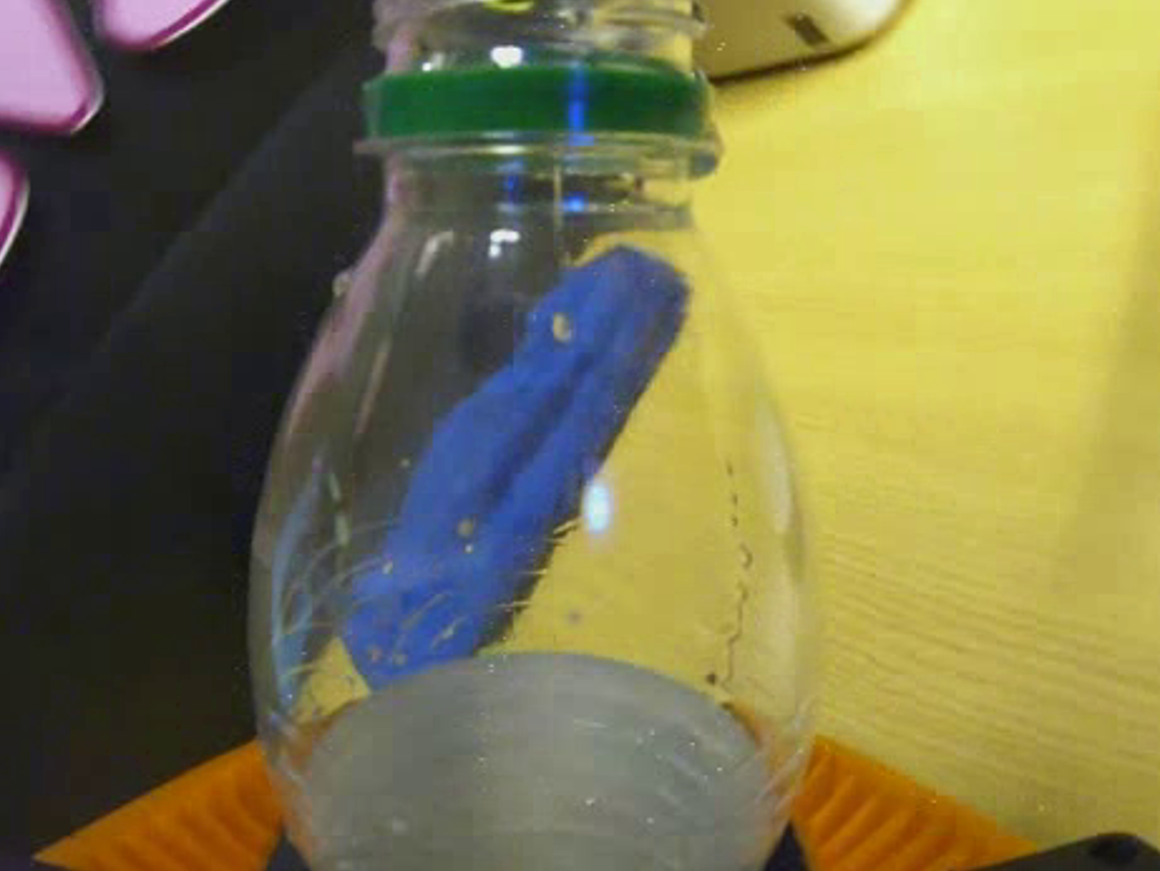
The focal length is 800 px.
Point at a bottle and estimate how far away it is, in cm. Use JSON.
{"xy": [529, 663], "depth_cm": 7.1}
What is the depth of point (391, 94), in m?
0.077
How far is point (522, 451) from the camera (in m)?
0.071
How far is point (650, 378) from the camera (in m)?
0.072
